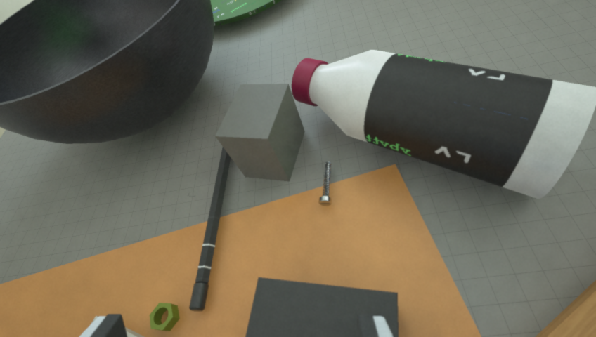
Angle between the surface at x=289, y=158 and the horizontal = 90°
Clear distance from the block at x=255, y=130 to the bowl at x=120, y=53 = 45 mm
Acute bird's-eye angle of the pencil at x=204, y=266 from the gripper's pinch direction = 89°
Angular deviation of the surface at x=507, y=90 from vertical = 86°
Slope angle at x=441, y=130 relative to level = 58°
